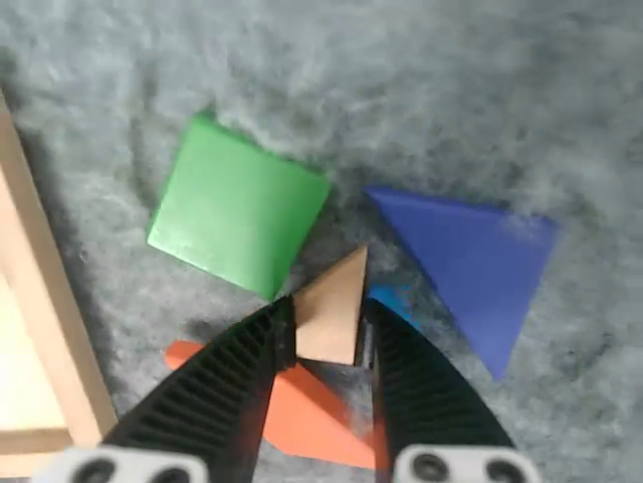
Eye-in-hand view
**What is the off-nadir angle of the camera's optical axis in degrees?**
roughly 23°

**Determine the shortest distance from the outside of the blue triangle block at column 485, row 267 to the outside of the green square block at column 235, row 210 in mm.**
roughly 10 mm

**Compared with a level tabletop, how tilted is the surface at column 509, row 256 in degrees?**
roughly 11°

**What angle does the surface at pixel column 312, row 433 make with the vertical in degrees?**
roughly 85°

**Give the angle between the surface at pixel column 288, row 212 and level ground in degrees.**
roughly 5°

